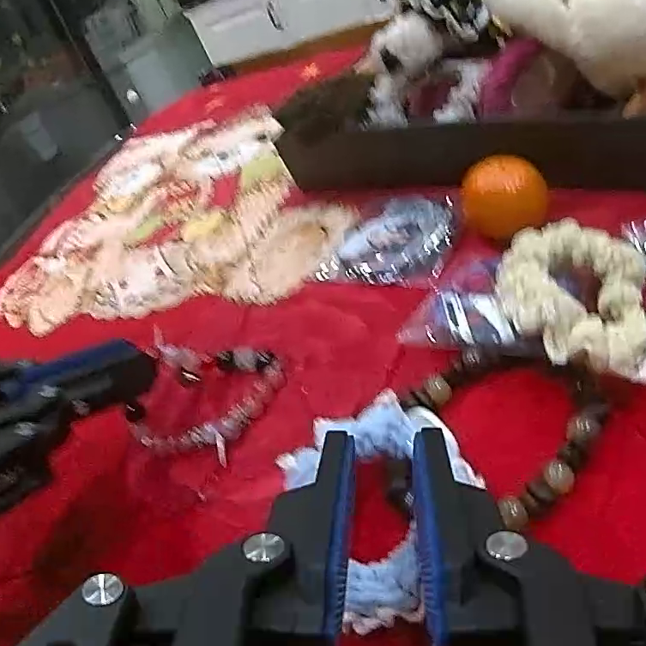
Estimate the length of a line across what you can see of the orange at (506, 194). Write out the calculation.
Real size ≈ 3.8 cm
Opposite edges: (463, 214), (543, 178)
Apparent size = √((543 - 463)² + (214 - 178)²) = 88 px
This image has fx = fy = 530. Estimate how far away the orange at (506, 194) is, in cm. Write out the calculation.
Distance from the camera = focal length · real size / apparent size = 530 · 3.8 / 88 = 22.9 cm
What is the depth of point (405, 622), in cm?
12.5
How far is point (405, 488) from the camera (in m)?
0.15
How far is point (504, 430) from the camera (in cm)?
16.0
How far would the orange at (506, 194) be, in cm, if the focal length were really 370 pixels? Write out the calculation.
Distance from the camera = focal length · real size / apparent size = 370 · 3.8 / 88 = 16.0 cm
